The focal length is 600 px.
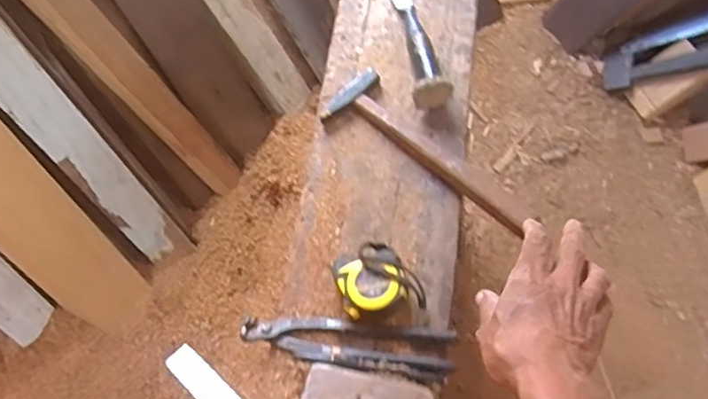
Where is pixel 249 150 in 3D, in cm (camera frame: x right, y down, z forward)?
(-20.7, -9.8, 120.5)

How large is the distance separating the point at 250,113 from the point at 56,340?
505 millimetres

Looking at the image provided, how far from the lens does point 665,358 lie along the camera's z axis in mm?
1175

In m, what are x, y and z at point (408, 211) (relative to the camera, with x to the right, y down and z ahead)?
(0.063, 0.013, 0.680)

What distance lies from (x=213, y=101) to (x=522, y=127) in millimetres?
696

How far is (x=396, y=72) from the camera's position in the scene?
76.4 centimetres

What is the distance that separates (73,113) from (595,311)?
726mm

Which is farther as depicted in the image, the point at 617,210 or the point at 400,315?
the point at 617,210

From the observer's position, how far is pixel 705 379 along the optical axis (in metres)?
1.149

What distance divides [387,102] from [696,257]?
2.837ft

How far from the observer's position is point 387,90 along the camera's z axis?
751mm

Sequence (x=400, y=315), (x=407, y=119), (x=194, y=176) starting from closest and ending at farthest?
1. (x=400, y=315)
2. (x=407, y=119)
3. (x=194, y=176)

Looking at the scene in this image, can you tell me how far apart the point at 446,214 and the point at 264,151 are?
635mm

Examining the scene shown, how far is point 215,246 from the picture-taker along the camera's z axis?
1.137 m

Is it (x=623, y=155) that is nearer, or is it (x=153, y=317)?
(x=153, y=317)

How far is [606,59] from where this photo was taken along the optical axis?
1.350 m

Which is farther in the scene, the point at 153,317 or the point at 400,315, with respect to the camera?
the point at 153,317

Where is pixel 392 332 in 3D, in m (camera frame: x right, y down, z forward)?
(0.040, 0.136, 0.620)

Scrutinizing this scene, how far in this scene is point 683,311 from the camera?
120.5cm

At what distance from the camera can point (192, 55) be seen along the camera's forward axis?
1.000 meters

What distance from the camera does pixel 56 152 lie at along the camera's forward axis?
0.877 meters

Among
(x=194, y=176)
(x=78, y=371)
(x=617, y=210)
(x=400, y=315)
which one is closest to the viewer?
(x=400, y=315)

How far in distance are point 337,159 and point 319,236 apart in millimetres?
98
